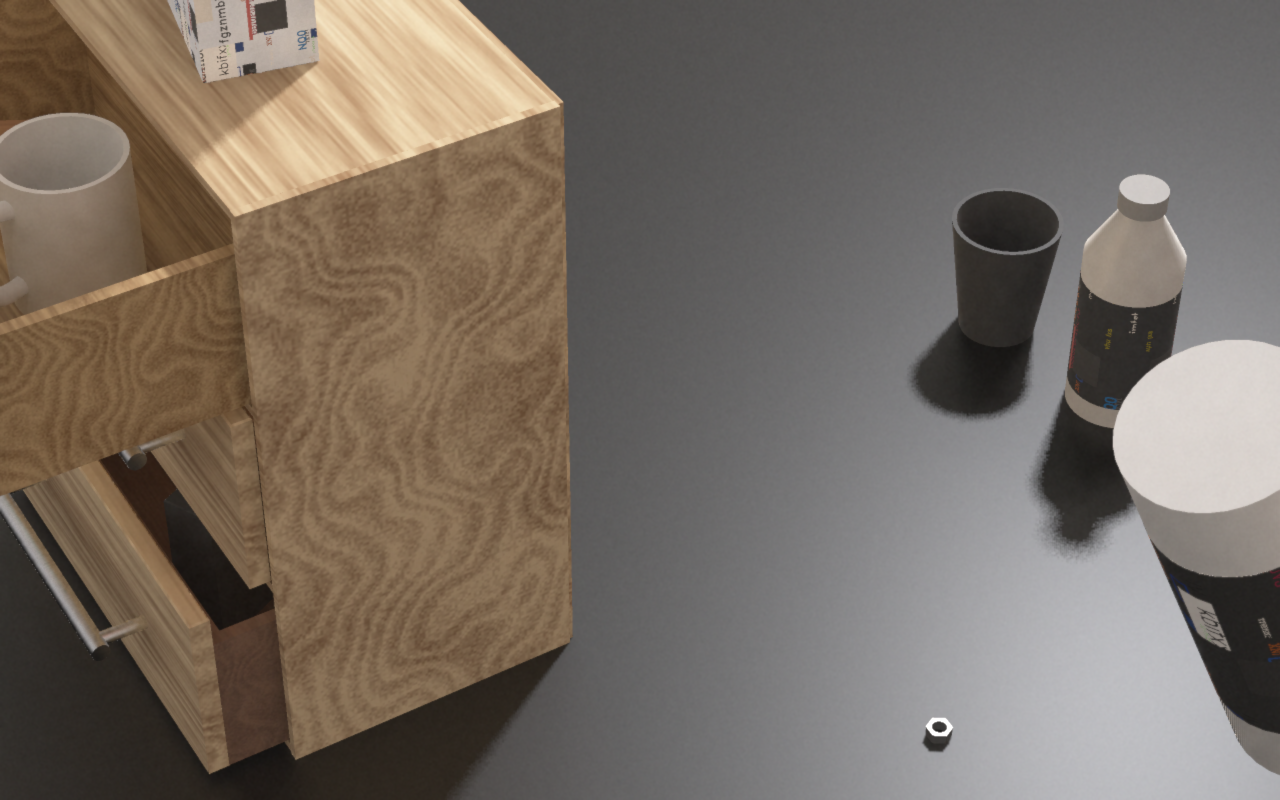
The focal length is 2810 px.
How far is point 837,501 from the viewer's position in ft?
5.612

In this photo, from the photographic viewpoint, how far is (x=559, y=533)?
61.37 inches

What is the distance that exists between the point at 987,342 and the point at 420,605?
0.476 m

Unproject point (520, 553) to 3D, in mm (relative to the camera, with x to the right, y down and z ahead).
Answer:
(-66, 85, 1551)

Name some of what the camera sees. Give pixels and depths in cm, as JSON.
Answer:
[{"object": "bottle", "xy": [1125, 301], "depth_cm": 169.8}]

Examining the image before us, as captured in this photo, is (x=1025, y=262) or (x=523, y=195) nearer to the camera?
(x=523, y=195)

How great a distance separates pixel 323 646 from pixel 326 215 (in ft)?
0.919

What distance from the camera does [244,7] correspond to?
137.1cm

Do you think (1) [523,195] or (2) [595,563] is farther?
(2) [595,563]

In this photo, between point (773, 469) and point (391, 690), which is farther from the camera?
point (773, 469)

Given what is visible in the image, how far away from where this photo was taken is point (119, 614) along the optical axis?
159.0 cm

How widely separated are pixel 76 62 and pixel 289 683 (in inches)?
14.33

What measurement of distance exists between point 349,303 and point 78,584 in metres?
0.369

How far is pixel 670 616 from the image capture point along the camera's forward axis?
1635 millimetres

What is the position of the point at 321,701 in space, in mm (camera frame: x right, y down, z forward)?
(-174, 165, 1533)

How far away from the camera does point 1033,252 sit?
1763 millimetres

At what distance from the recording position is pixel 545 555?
1.563 metres

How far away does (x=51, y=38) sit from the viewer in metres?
1.538
